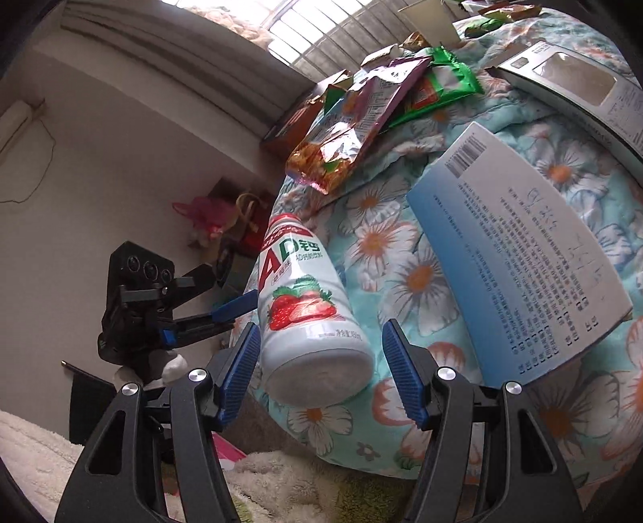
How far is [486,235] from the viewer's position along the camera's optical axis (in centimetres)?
9.6

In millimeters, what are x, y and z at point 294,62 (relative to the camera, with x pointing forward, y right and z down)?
(1751, -229, -1923)

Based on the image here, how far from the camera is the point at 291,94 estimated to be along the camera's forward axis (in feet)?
3.927

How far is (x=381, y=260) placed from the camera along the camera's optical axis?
0.595ft

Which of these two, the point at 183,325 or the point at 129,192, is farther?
the point at 129,192

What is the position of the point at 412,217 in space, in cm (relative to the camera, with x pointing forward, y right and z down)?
(17.7, 7.1, -3.7)

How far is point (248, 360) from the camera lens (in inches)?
3.94

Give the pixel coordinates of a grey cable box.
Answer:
(563, 81)

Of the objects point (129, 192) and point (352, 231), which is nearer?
point (352, 231)

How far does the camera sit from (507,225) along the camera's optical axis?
8.8 centimetres

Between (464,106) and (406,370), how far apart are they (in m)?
0.224

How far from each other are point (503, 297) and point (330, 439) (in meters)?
0.147

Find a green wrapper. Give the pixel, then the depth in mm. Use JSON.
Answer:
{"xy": [438, 89], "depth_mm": 172}

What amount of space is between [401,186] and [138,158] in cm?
154.8

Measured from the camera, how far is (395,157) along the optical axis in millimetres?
199

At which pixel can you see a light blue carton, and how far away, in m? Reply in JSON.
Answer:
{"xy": [515, 258], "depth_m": 0.081}

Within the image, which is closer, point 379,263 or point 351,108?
point 379,263

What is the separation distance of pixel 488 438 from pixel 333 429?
0.388 feet

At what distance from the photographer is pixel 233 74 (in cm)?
103.1

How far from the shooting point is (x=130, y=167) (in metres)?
1.112
